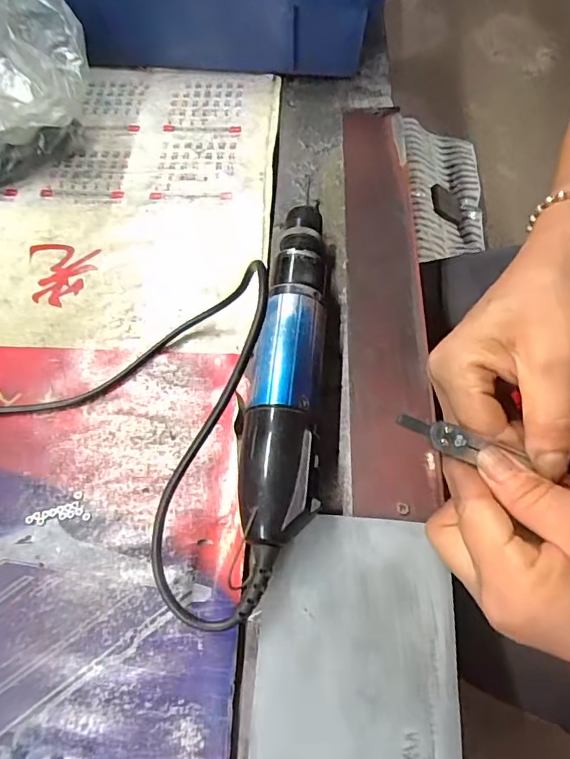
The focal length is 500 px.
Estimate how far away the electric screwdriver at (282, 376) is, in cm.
28.9
